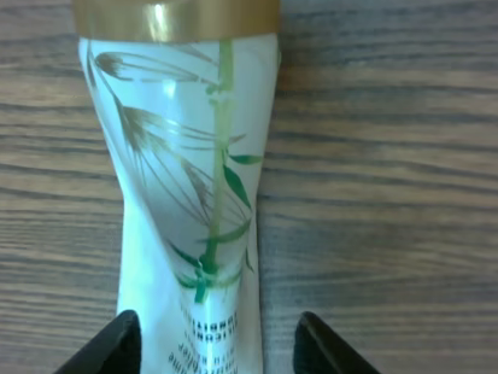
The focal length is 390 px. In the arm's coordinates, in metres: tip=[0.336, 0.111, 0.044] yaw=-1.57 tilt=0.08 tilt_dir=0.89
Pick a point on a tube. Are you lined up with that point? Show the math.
Tube: pixel (177, 48)
Where the gripper would land: (215, 328)
Error right in the image ~ -0.008 m
Error up in the image ~ 0.065 m
Image right, in the arm's axes = (cos(yaw), sin(yaw)) = (cos(-1.57), sin(-1.57)) = (0.001, -1.000)
Image up, in the arm's axes = (-sin(yaw), cos(yaw)) = (1.000, 0.001)
Move = error right * image right + error up * image up = -0.008 * (0.001, -1.000) + 0.065 * (1.000, 0.001) = (0.065, 0.008) m
New position = tip + move = (0.336, 0.111) + (0.065, 0.008) = (0.401, 0.119) m
Distance to move = sqrt(0.065**2 + 0.008**2) = 0.065 m
Lined up (within 0.02 m)? 0.065 >= 0.02, so no
